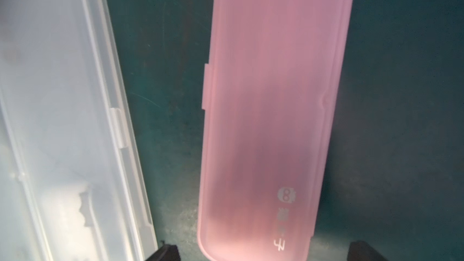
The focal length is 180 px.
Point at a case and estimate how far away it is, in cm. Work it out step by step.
Pixel: (272, 69)
Endpoints: (204, 123), (329, 140)
Apparent size = √((329 − 204)² + (140 − 123)²) = 126 px
Real size ≈ 8.5 cm
Distance from the camera = focal length × real size ÷ apparent size = 180 × 8.5 ÷ 126 = 12.1 cm
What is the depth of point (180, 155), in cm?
13.6
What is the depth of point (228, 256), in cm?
13.1
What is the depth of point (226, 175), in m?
0.126
